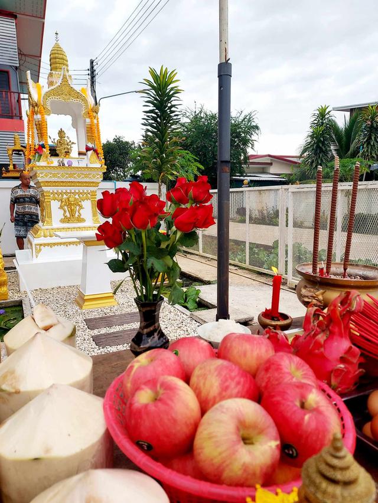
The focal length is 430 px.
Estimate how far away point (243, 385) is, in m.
0.563
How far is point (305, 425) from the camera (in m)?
0.495
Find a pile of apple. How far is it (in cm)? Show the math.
Location: (227, 410)
Edges: (124, 394), (339, 427)
Size in pixels = √((339 - 124)² + (427 - 394)²) = 218 px
Real size ≈ 25.9 cm
Depth = focal length × real size / size in pixels = 430 × 25.9 / 218 = 51.1 cm
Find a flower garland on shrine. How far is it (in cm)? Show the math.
Location: (95, 130)
Edges: (84, 87), (103, 164)
Size in pixels = √((103 - 84)² + (164 - 87)²) = 79 px
Real size ≈ 67.2 cm
Depth = focal length × real size / size in pixels = 430 × 67.2 / 79 = 365.8 cm
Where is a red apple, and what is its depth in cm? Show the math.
Location: (237, 444)
Edges: (225, 400), (248, 485)
Size in pixels = √((248 - 225)² + (485 - 400)²) = 88 px
Real size ≈ 9.8 cm
Depth = focal length × real size / size in pixels = 430 × 9.8 / 88 = 47.9 cm
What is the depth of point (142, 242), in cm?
80.9
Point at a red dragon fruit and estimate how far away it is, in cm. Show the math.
Location: (327, 342)
Edges: (331, 302), (336, 392)
Size in pixels = √((336 - 331)² + (392 - 302)²) = 90 px
Real size ≈ 13.9 cm
Depth = focal length × real size / size in pixels = 430 × 13.9 / 90 = 66.4 cm
